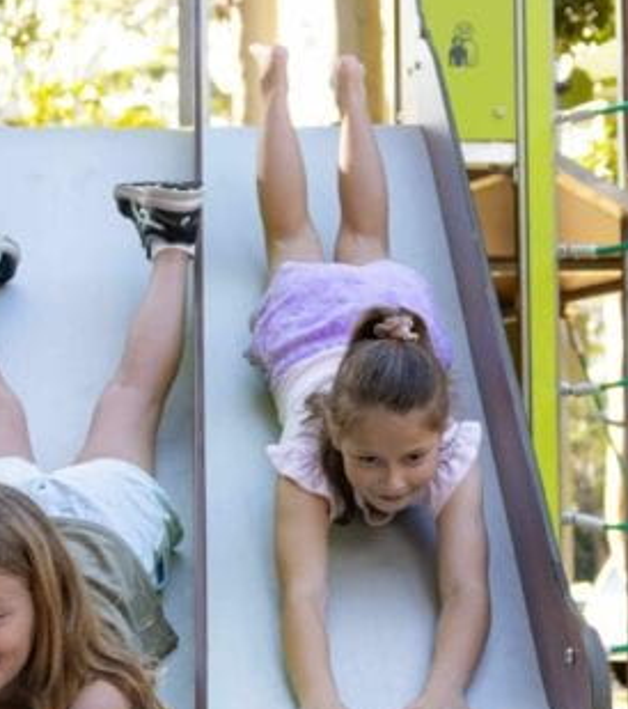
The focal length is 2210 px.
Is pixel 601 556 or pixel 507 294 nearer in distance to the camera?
pixel 507 294

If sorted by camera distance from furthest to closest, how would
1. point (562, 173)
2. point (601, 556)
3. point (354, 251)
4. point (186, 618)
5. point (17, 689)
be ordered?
point (601, 556) → point (562, 173) → point (354, 251) → point (186, 618) → point (17, 689)

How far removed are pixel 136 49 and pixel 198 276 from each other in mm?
17817

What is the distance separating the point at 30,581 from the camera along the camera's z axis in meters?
2.95

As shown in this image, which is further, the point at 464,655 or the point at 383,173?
the point at 383,173

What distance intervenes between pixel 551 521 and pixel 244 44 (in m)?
9.71

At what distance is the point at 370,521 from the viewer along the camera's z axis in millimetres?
3722

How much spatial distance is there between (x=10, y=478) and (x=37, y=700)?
67 centimetres

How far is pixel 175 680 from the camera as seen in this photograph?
11.3 ft

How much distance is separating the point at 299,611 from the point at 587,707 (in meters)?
0.49

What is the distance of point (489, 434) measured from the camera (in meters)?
3.97

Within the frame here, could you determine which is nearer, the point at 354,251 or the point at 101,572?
the point at 101,572

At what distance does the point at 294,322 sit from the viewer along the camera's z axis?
4.21m

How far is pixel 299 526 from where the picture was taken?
3656mm

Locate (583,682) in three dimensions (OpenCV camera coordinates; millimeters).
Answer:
(400, 488, 3320)

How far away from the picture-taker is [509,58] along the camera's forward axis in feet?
17.9

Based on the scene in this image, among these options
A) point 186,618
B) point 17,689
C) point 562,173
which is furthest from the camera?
point 562,173

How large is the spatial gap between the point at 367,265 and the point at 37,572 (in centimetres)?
163

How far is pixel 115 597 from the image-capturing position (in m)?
3.37

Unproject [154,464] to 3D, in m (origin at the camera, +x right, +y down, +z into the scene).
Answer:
(-0.29, 0.20, 4.00)

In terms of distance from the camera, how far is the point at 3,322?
4.41 meters

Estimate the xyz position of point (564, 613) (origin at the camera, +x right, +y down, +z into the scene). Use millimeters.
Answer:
(386, 400, 3440)

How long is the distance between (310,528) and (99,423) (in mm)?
529
